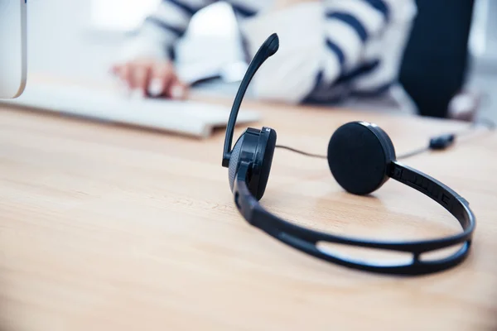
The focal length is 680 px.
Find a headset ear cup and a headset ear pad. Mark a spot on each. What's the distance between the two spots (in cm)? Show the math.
Headset ear cup: pixel (266, 162), depth ≈ 47.4 cm
Headset ear pad: pixel (360, 157), depth ≈ 51.9 cm
Difference across the image ≈ 7.3 cm
Depth difference = 51.9 - 47.4 = 4.5 cm
Straight-line distance = sqrt(difference across the image^2 + depth difference^2) = sqrt(7.3^2 + 4.5^2) = 8.6 cm
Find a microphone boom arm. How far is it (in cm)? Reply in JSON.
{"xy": [243, 86], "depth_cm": 49.4}
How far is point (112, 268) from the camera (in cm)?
39.6
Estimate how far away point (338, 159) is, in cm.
53.8
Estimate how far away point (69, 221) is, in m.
0.448
